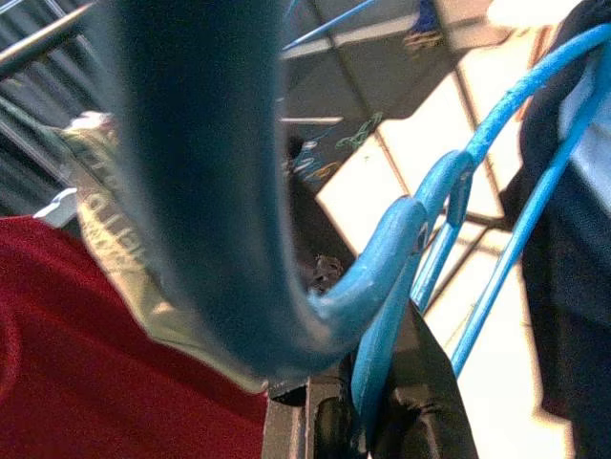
How far is the spot at column 245, row 97 from where the picture was taken? Measure in inches. Round it.
Somewhere near 2 inches.
What's the depth of the spot at column 243, row 313 in this frame? Measure in inches. Round it.
It's roughly 2 inches from the lens.
If you measured straight from the spot at column 243, row 313 to the spot at column 413, row 370 with a ruler, what would you get? Measure in inches. Round it.
Looks like 1 inch.
Give me the range from the camera to the spot at column 137, row 26. Measure in inches. Round it.
I'd estimate 2 inches.
